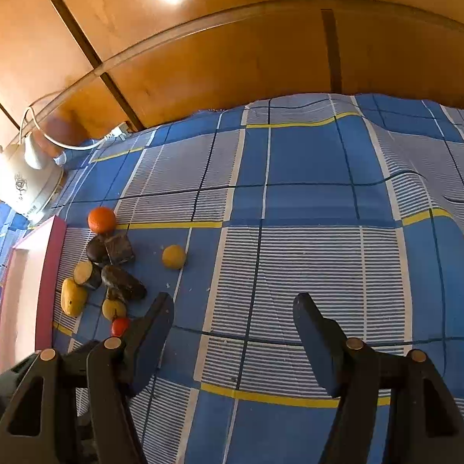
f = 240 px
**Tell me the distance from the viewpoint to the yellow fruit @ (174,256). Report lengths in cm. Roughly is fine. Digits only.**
22

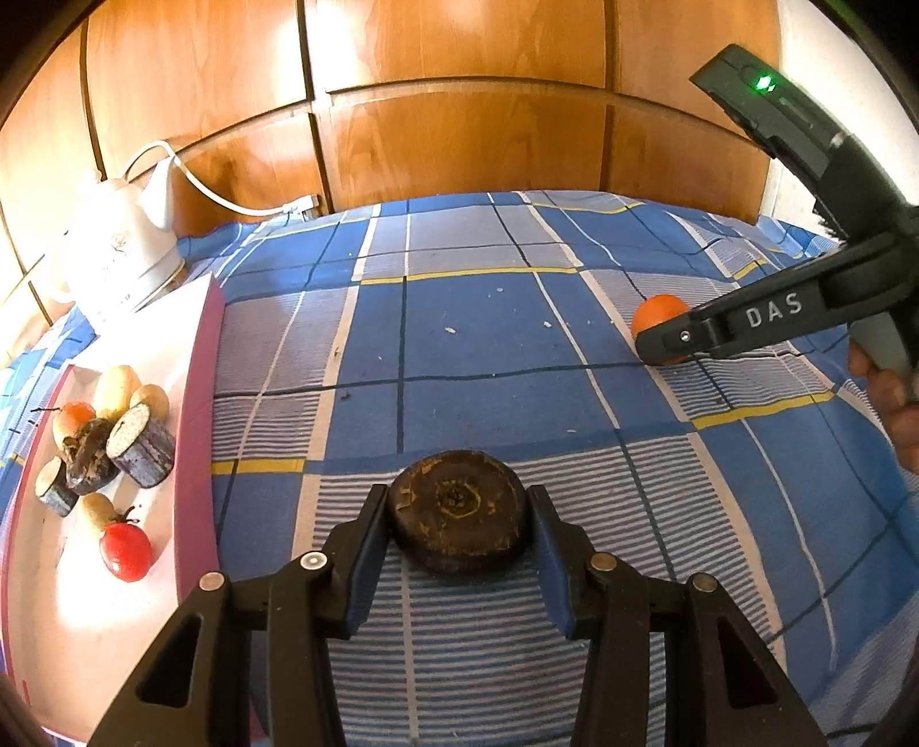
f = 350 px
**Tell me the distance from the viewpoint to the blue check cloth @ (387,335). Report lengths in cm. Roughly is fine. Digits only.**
20

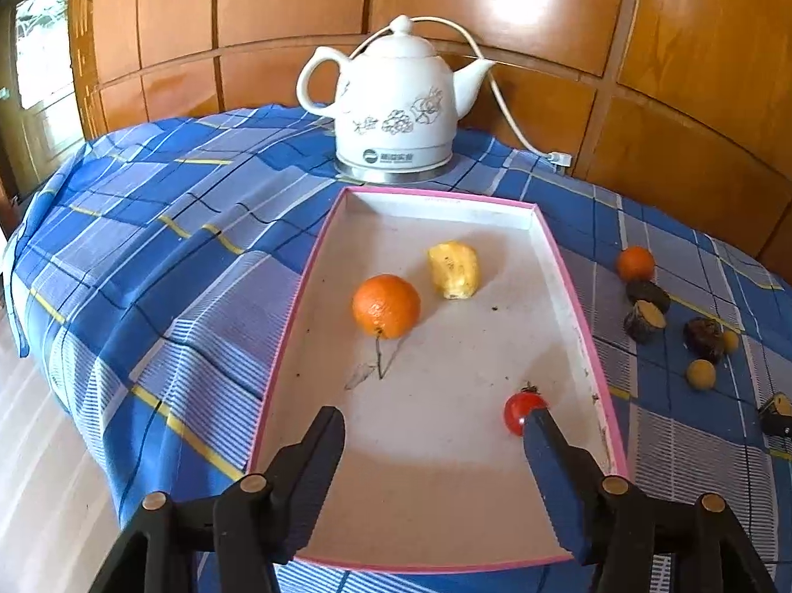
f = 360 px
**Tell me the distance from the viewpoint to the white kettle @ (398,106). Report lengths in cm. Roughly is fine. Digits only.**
33

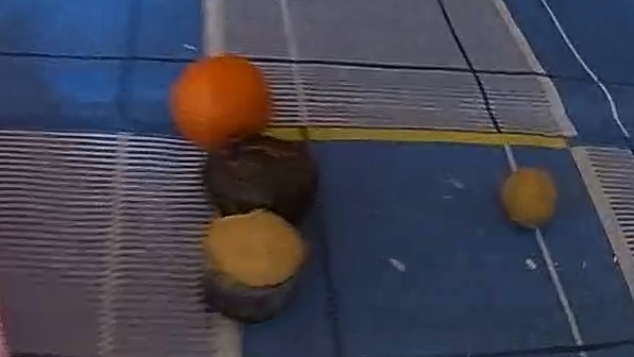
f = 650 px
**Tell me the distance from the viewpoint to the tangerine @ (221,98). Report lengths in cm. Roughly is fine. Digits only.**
25

